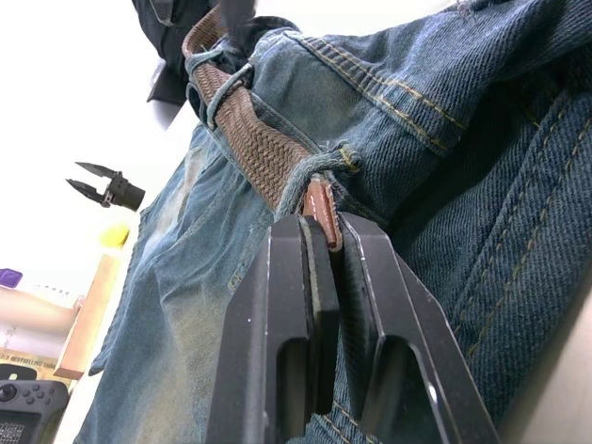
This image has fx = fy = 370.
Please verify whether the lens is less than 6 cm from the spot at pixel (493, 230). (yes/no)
no
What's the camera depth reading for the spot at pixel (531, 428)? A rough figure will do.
8 cm
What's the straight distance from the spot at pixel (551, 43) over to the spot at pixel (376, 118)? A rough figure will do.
5 cm
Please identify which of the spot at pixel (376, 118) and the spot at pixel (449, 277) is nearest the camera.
the spot at pixel (449, 277)
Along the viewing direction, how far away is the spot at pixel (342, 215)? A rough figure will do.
9 cm
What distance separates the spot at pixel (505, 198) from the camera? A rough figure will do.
10 cm
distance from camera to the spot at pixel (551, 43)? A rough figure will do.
9 cm
